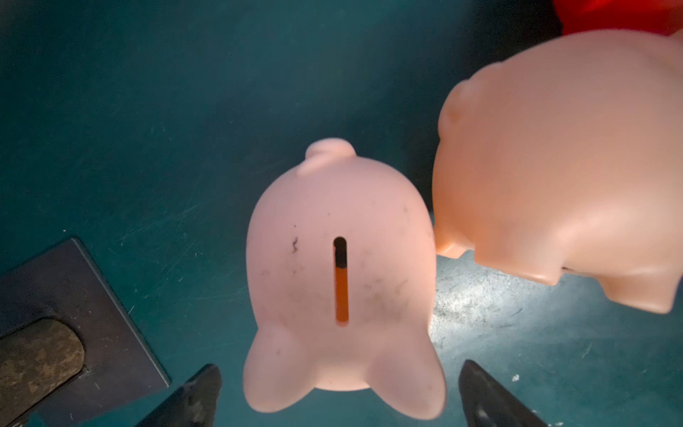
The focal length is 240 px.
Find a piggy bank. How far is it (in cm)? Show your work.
Location: (342, 252)
Edge pixels: (247, 275), (435, 280)
Size in pixels = √((435 - 247)² + (280 - 275)²) = 188 px
Actual size ≈ 8.2 cm
Distance from the camera = focal length · actual size / size in pixels = 240 · 8.2 / 188 = 10.5 cm
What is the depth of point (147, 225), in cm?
19.3
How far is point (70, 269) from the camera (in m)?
0.203
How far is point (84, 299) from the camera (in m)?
0.209
